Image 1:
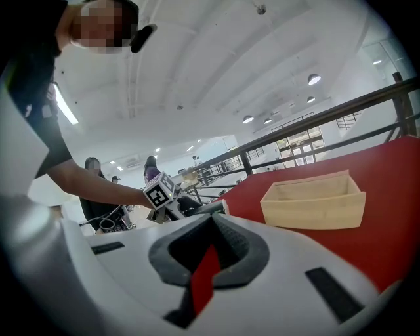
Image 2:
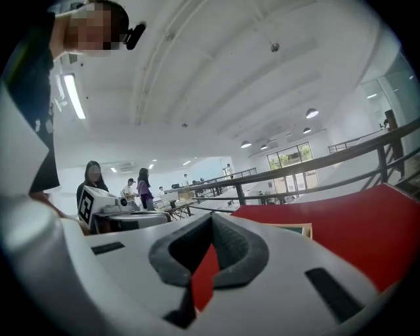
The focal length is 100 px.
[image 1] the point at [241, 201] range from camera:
0.5 m
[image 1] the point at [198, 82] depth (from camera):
2.9 m
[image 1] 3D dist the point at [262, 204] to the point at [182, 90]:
4.1 m
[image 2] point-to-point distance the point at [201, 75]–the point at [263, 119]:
4.1 m
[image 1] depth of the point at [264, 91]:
4.1 m
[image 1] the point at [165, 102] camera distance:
3.3 m
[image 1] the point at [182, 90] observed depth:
3.0 m
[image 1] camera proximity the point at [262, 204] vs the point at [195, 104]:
the point at [262, 204]
